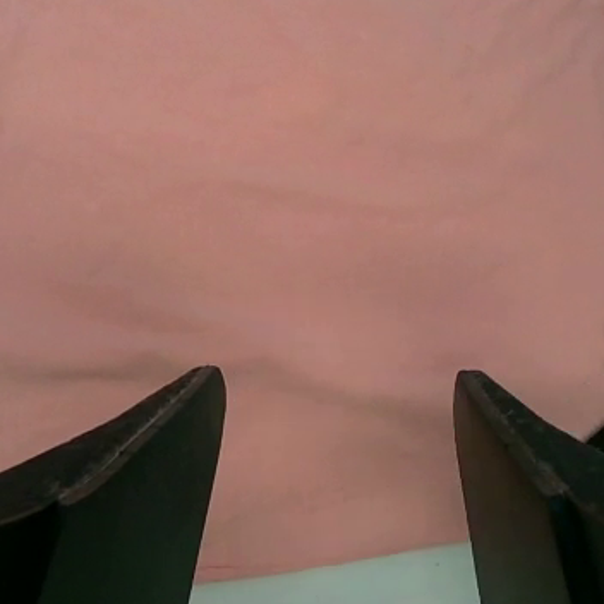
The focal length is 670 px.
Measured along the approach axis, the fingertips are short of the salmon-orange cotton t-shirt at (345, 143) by 25 cm.
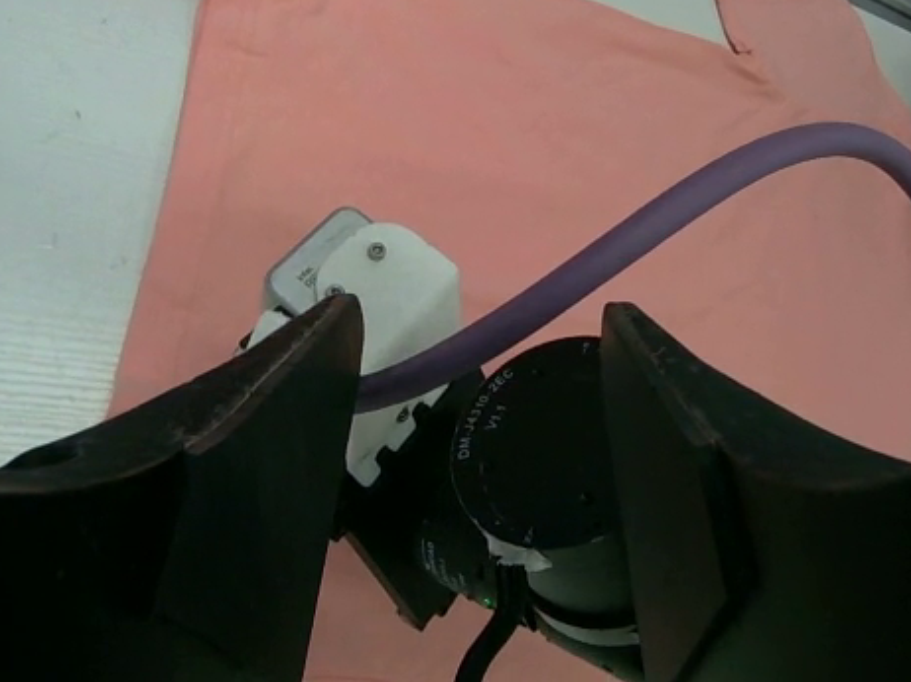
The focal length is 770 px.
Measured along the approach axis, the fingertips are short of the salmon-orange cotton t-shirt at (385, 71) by 28 cm.
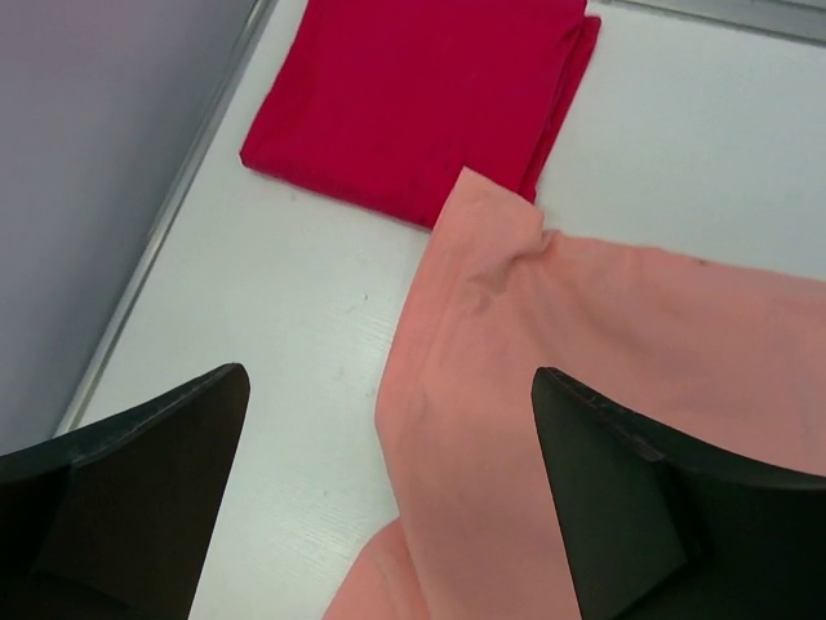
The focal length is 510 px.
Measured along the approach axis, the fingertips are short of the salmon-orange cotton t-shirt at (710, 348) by 13 cm.
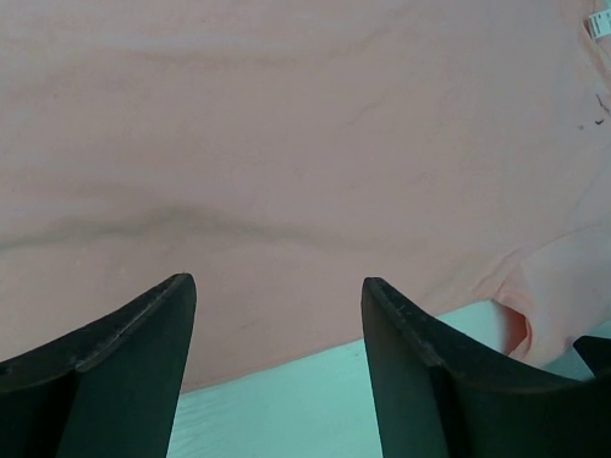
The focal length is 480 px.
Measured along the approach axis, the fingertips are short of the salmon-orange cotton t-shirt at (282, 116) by 18 cm.
